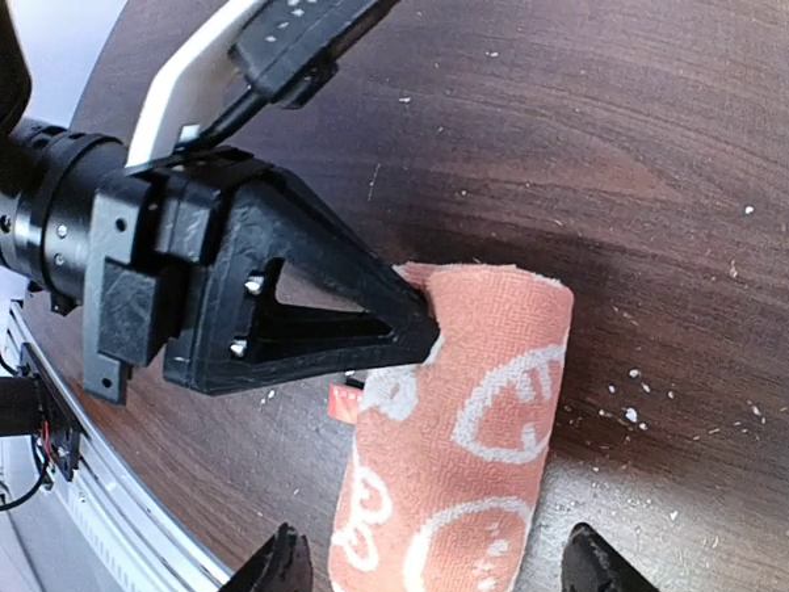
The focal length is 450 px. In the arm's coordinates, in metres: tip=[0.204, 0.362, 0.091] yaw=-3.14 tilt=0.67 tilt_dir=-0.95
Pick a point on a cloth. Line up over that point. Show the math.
Cloth: at (453, 429)
Going straight down, the gripper lands at: (487, 503)
Gap right in the image ≈ -0.010 m
Gap up in the image ≈ 0.024 m
Image right, in the arm's axes = (cos(yaw), sin(yaw)) = (cos(-3.14), sin(-3.14)) = (-1.000, -0.002)
Image up, in the arm's axes = (-sin(yaw), cos(yaw)) = (0.002, -1.000)
Move = gap right × image right + gap up × image up = -0.010 × (-1.000, -0.002) + 0.024 × (0.002, -1.000) = (0.010, -0.024) m
Goal = tip + move = (0.204, 0.362) + (0.010, -0.024) = (0.214, 0.338) m
Length of the move = √(0.010² + (-0.024)²) = 0.026 m
Lined up to begin with (within 0.02 m)? 0.026 ≥ 0.02, so no
